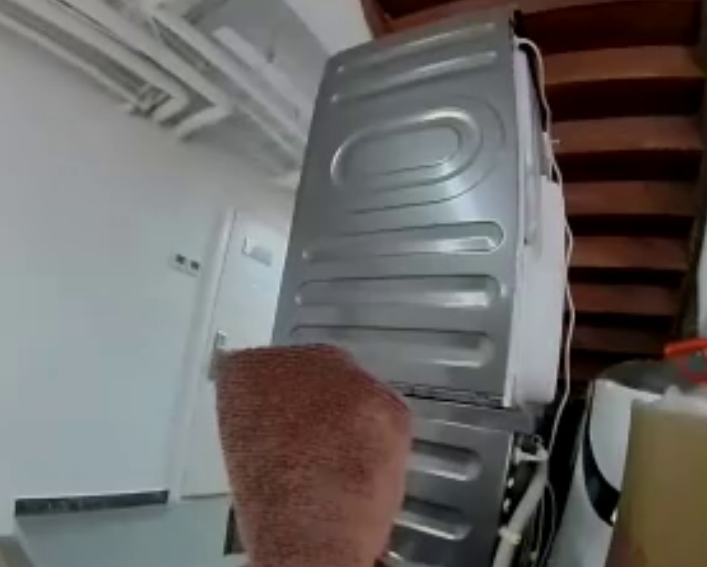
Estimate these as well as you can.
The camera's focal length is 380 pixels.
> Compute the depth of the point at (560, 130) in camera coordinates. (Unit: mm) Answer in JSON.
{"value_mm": 1521}
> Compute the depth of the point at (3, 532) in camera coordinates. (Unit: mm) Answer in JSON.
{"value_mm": 1127}
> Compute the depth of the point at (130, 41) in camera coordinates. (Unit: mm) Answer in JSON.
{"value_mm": 1494}
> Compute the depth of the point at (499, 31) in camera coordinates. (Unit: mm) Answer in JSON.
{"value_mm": 750}
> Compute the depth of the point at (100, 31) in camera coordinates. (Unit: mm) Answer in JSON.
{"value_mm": 1444}
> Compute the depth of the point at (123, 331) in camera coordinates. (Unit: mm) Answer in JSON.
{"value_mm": 1854}
